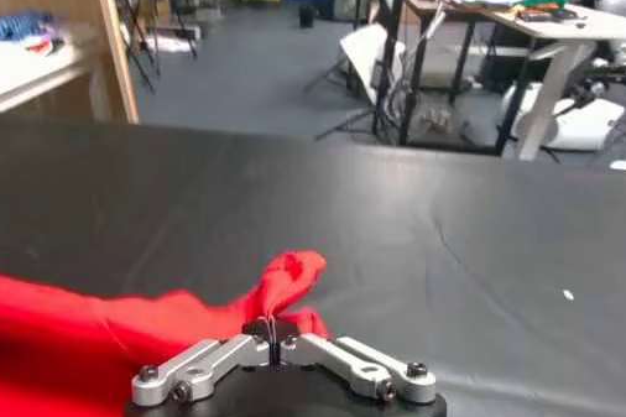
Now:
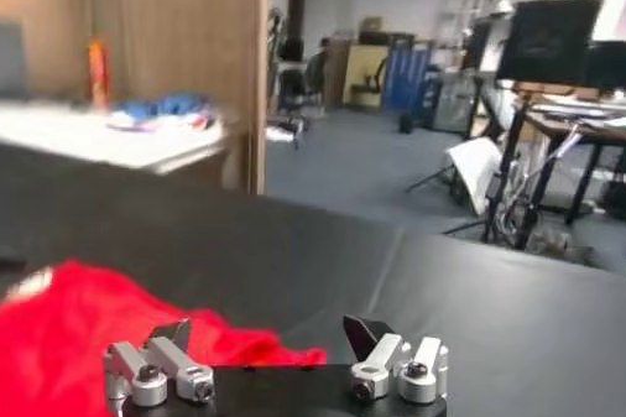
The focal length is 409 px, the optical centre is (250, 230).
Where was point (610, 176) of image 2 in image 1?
[485, 50]
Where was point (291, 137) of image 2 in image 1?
[188, 46]
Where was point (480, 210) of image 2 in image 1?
[373, 99]
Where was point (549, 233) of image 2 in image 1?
[432, 113]
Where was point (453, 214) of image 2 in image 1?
[350, 107]
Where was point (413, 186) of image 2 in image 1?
[312, 83]
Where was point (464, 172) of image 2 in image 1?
[356, 63]
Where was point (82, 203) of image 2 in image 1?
out of view
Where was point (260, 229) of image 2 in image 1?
[84, 158]
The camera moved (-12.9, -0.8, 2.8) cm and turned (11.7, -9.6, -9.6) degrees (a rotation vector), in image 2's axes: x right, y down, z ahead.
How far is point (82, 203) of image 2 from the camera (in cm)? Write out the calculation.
In image 1: out of view, so can't triangulate
Depth ≈ 59.8 cm
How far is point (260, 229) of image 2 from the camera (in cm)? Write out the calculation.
In image 1: (84, 158)
Lens distortion: small
Corrected for the turn = (84, 158) rotated by (-11.7, 9.6, 9.6) degrees = (168, 224)
Disparity in x = 168 − 260 = -92 px
Pixels from centre = 168 − 250 = -82 px
Depth = (focal length × move right − pixels from centre × move ahead) ÷ disparity = (409 × (-12.9) − (-82) × 2.8) ÷ (-92) = (-5276.1 − (-229.6)) ÷ (-92) = -5046.5 ÷ (-92) = 54.9 cm
